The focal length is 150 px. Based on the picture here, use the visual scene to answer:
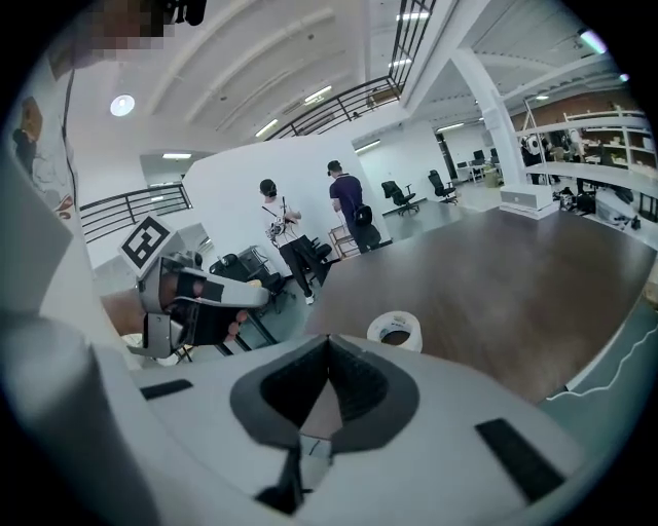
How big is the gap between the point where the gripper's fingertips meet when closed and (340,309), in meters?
0.432

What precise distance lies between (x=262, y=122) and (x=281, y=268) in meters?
7.095

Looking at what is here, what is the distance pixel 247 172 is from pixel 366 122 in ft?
10.247

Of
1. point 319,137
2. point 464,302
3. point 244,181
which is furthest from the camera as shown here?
point 244,181

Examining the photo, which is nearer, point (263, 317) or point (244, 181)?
point (263, 317)

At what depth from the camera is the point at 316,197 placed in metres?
2.678

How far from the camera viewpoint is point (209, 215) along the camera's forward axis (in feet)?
10.882

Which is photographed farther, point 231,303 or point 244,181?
point 244,181

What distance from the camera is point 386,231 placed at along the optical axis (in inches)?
106.10

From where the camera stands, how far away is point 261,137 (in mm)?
5750

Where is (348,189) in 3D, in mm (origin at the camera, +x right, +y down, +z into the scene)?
(262, -940, 1932)

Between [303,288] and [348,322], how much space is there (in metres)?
1.860

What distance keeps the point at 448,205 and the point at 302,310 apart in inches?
177.47

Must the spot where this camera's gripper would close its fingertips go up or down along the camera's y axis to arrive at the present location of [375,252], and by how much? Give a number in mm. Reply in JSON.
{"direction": "up", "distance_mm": 100}

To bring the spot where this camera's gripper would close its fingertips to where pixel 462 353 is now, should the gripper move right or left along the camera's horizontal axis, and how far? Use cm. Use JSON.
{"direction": "right", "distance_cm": 25.6}

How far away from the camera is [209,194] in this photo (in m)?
3.091

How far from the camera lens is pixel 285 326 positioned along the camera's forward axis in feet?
6.564

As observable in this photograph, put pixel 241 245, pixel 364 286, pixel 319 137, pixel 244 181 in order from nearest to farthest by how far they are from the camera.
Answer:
pixel 364 286
pixel 319 137
pixel 244 181
pixel 241 245

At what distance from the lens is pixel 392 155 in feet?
14.160

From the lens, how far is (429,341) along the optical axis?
0.896 feet

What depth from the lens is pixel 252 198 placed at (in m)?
2.931

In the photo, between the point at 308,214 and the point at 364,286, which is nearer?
the point at 364,286

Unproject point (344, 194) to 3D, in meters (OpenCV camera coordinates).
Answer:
(0.221, -0.871, 1.945)

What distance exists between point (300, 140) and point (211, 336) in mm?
3137

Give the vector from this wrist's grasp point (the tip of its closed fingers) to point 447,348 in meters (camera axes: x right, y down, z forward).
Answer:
(0.241, 0.120, 0.130)

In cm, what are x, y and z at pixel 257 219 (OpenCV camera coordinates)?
(-149.6, -88.3, 308.1)

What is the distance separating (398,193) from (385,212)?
85.1 centimetres
